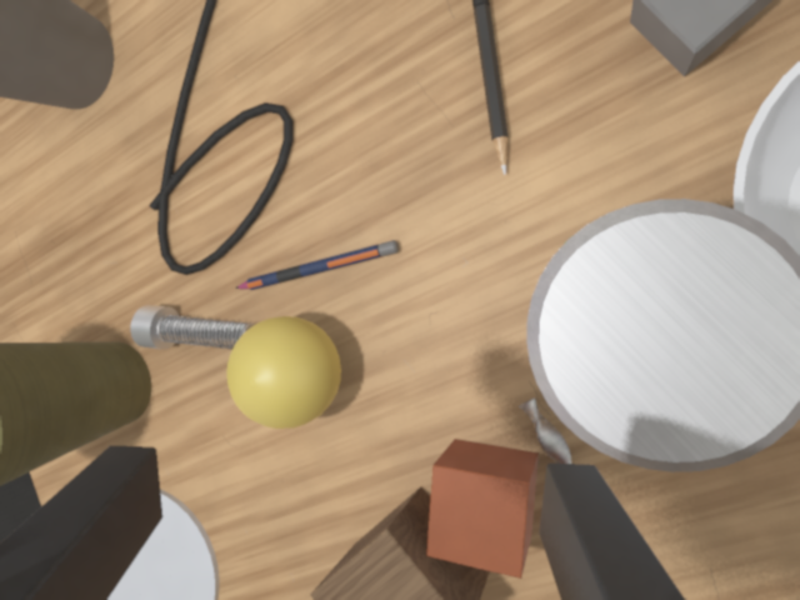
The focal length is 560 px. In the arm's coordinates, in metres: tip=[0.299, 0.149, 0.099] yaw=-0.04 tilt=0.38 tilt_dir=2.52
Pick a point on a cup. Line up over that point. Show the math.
Cup: pixel (65, 399)
Where the gripper would land: (492, 363)
Error right in the image ≈ -0.202 m
Error up in the image ≈ -0.026 m
Image right, in the arm's axes = (cos(yaw), sin(yaw)) = (cos(-0.04), sin(-0.04)) = (0.999, -0.040)
Image up, in the arm's axes = (-sin(yaw), cos(yaw)) = (0.040, 0.999)
Move = error right × image right + error up × image up = -0.202 × (0.999, -0.040) + (-0.026) × (0.040, 0.999) = (-0.203, -0.018) m
New position = tip + move = (0.299, 0.149) + (-0.203, -0.018) = (0.096, 0.131) m
Distance to move = √((-0.203)² + (-0.018)²) = 0.204 m
Lined up to begin with (within 0.02 m)? 0.204 ≥ 0.02, so no
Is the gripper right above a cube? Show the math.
Cube: pixel (483, 506)
Where the gripper would land: (492, 363)
Error right in the image ≈ 0.006 m
Error up in the image ≈ -0.054 m
Image right, in the arm's axes = (cos(yaw), sin(yaw)) = (cos(-0.04), sin(-0.04)) = (0.999, -0.040)
Image up, in the arm's axes = (-sin(yaw), cos(yaw)) = (0.040, 0.999)
Move = error right × image right + error up × image up = 0.006 × (0.999, -0.040) + (-0.054) × (0.040, 0.999) = (0.004, -0.054) m
New position = tip + move = (0.299, 0.149) + (0.004, -0.054) = (0.303, 0.095) m
Distance to move = √(0.004² + (-0.054)²) = 0.054 m
Lined up (within 0.02 m)? 0.054 ≥ 0.02, so no
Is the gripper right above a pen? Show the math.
Pen: pixel (321, 265)
Where the gripper would land: (492, 363)
Error right in the image ≈ -0.091 m
Error up in the image ≈ 0.045 m
Image right, in the arm's axes = (cos(yaw), sin(yaw)) = (cos(-0.04), sin(-0.04)) = (0.999, -0.040)
Image up, in the arm's axes = (-sin(yaw), cos(yaw)) = (0.040, 0.999)
Move = error right × image right + error up × image up = -0.091 × (0.999, -0.040) + 0.045 × (0.040, 0.999) = (-0.089, 0.049) m
New position = tip + move = (0.299, 0.149) + (-0.089, 0.049) = (0.210, 0.198) m
Distance to move = √((-0.089)² + 0.049²) = 0.102 m
Lined up (within 0.02 m)? 0.102 ≥ 0.02, so no
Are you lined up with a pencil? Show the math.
Pencil: pixel (491, 78)
Where the gripper would land: (492, 363)
Error right in the image ≈ -0.004 m
Error up in the image ≈ 0.135 m
Image right, in the arm's axes = (cos(yaw), sin(yaw)) = (cos(-0.04), sin(-0.04)) = (0.999, -0.040)
Image up, in the arm's axes = (-sin(yaw), cos(yaw)) = (0.040, 0.999)
Move = error right × image right + error up × image up = -0.004 × (0.999, -0.040) + 0.135 × (0.040, 0.999) = (0.001, 0.135) m
New position = tip + move = (0.299, 0.149) + (0.001, 0.135) = (0.300, 0.284) m
Distance to move = √(0.001² + 0.135²) = 0.135 m
Lined up (within 0.02 m)? 0.135 ≥ 0.02, so no
